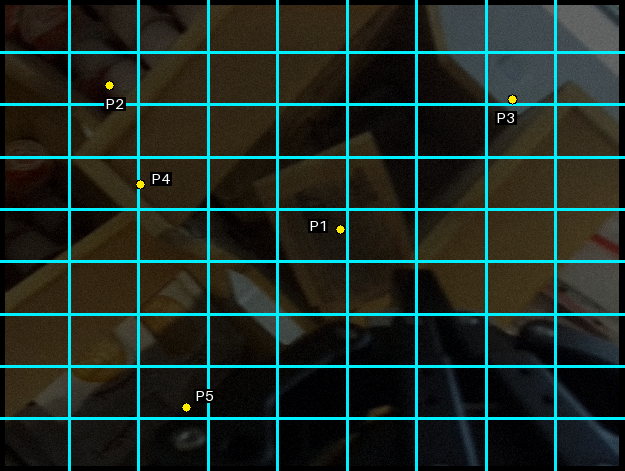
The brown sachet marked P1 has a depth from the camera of 0.18m.
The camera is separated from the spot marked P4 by 0.21m.
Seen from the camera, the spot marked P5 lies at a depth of 0.34m.
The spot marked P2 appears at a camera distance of 0.30m.
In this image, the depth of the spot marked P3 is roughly 2.09m.
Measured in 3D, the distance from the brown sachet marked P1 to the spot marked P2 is 0.20m.
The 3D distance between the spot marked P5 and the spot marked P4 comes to 0.20m.
